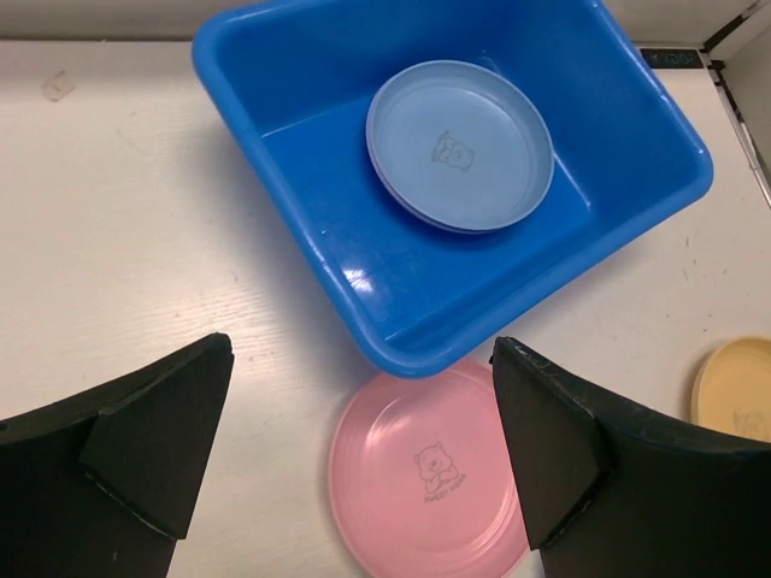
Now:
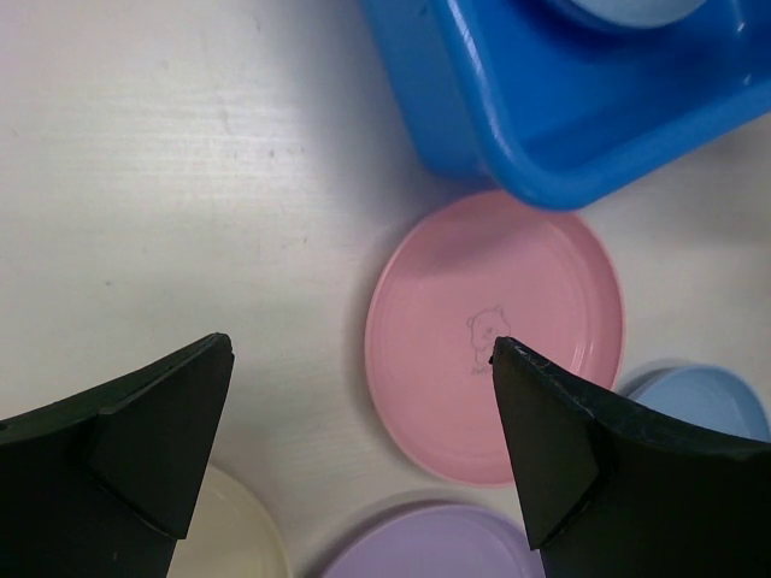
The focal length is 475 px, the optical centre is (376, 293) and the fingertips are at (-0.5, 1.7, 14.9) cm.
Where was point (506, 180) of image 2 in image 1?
[382, 366]
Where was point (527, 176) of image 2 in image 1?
[395, 361]
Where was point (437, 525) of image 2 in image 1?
out of view
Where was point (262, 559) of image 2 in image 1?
out of view
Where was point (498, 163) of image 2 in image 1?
[374, 357]
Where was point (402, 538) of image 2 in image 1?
out of view
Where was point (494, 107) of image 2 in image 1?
[361, 319]
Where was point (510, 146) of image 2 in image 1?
[378, 345]
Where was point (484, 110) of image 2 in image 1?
[355, 321]
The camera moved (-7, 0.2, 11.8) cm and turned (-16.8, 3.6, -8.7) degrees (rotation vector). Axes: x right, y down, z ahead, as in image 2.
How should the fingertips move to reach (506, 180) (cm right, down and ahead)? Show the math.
In image 1: (382, 366)
Lens distortion: small
Without the rotation = (382, 366) rotated by (16.8, -3.6, 8.7) degrees = (352, 224)
Shift in x = 352 - 506 = -154 px
Pixels from centre = 352 - 376 = -24 px
Depth = (focal length * move right - pixels from centre * move ahead) / shift = (475 * (-7) - (-24) * 11.8) / (-154) = (-3325 - (-283.2)) / (-154) = -3041.8 / (-154) = 19.8 cm
Right of the camera = (x - centre x) * depth / focal length = (506 - 376) * 19.8 / 475 = 5.4 cm
Down from the camera = (y - centre y) * depth / focal length = (180 - 293) * 19.8 / 475 = -4.7 cm
From the fingertips = (right, down, depth) - fingertips = (5.4, -4.7, 19.8) - (-0.5, 1.7, 14.9) = (5.9, -6.4, 4.9) cm
Is that point where the fingertips would close? no
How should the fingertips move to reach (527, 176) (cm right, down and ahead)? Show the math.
In image 1: (395, 361)
Lens distortion: small
Without the rotation = (395, 361) rotated by (16.8, -3.6, 8.7) degrees = (365, 221)
Shift in x = 365 - 527 = -162 px
Pixels from centre = 365 - 376 = -11 px
Depth = (focal length * move right - pixels from centre * move ahead) / shift = (475 * (-7) - (-11) * 11.8) / (-162) = (-3325 - (-129.8)) / (-162) = -3195.2 / (-162) = 19.7 cm
Right of the camera = (x - centre x) * depth / focal length = (527 - 376) * 19.7 / 475 = 6.3 cm
Down from the camera = (y - centre y) * depth / focal length = (176 - 293) * 19.7 / 475 = -4.9 cm
From the fingertips = (right, down, depth) - fingertips = (6.3, -4.9, 19.7) - (-0.5, 1.7, 14.9) = (6.8, -6.6, 4.8) cm
Is that point where the fingertips would close? no
